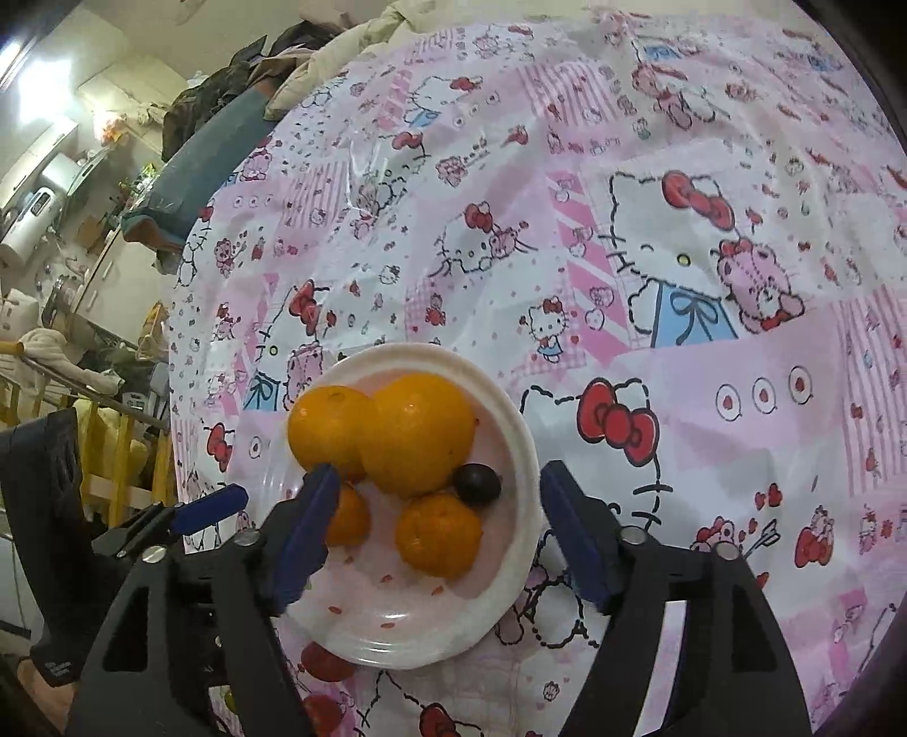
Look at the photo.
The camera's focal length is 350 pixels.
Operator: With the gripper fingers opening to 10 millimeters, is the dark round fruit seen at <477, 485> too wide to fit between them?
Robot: Yes.
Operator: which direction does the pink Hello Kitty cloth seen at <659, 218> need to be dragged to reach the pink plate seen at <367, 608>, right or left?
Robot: left
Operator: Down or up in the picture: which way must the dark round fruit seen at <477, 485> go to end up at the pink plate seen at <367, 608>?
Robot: down
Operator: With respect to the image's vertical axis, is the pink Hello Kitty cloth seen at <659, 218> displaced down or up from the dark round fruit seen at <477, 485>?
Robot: up
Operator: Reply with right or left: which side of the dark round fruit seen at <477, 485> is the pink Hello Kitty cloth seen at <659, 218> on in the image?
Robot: right
